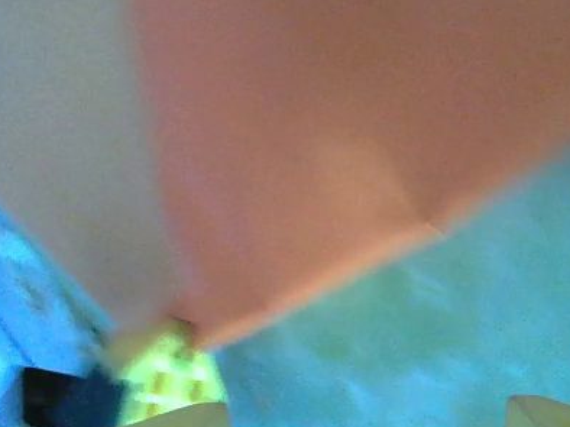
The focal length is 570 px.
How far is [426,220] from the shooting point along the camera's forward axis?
18.0cm

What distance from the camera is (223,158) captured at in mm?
243

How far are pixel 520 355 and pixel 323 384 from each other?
4.55 inches

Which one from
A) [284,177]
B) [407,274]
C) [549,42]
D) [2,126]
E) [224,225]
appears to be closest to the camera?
[549,42]

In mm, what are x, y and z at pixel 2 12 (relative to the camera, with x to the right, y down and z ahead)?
(-153, -110, 325)

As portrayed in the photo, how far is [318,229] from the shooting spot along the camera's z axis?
0.720ft

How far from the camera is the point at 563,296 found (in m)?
0.16

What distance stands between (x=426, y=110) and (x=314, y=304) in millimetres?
112

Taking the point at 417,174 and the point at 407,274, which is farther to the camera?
the point at 407,274

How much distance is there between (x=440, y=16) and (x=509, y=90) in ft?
0.09

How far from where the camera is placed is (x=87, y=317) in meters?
0.47

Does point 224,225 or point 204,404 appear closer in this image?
point 204,404

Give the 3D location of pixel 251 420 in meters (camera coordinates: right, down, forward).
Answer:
(-0.020, 0.126, 0.349)

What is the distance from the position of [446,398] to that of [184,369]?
11.5 centimetres

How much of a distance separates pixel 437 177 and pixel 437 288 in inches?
1.70

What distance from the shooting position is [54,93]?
0.33 m

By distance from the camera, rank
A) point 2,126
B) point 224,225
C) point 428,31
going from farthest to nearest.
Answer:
point 2,126 → point 224,225 → point 428,31

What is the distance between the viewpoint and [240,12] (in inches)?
7.73

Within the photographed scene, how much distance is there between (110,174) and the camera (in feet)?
1.06

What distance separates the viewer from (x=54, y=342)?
58.7 cm

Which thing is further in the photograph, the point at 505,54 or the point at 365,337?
the point at 365,337

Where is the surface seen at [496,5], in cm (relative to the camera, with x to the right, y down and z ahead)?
(5.2, -5.1, 13.2)

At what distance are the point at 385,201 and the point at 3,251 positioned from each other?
1.536 feet
